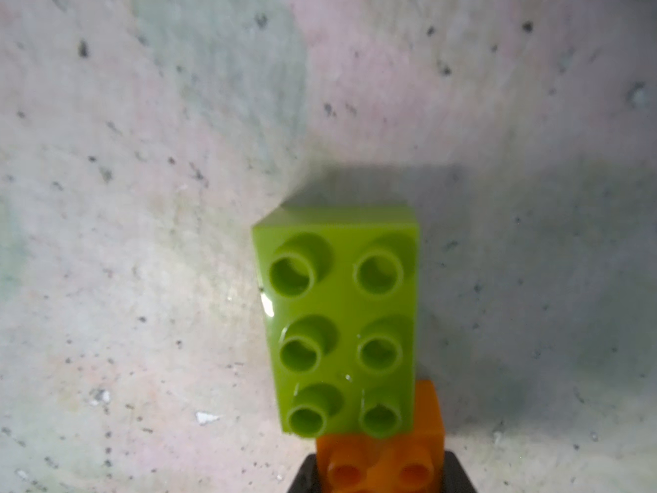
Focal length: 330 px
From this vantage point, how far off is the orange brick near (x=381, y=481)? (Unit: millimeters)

approx. 75 mm

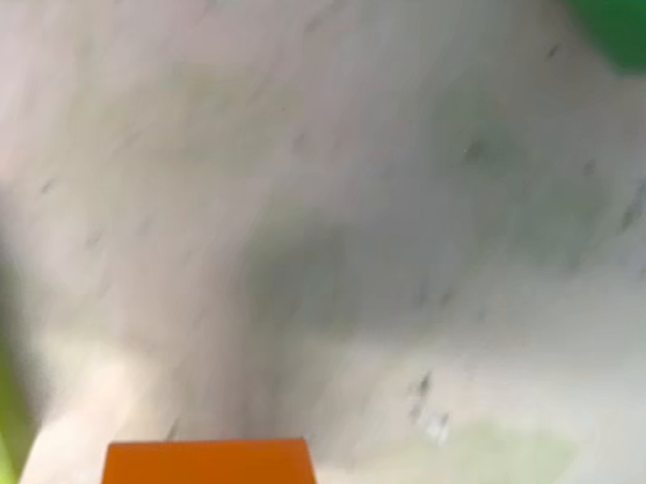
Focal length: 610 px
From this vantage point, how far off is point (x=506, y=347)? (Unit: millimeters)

approx. 146 mm

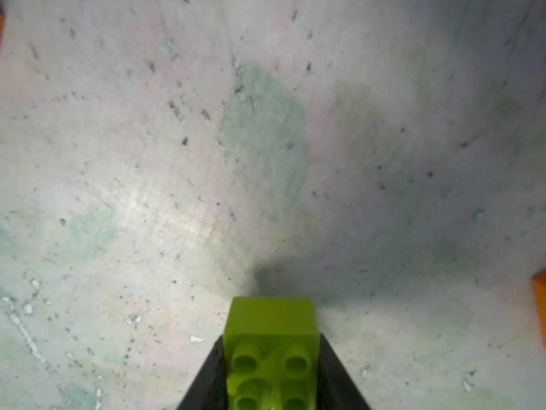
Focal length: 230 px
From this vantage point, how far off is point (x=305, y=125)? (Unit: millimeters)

approx. 82 mm

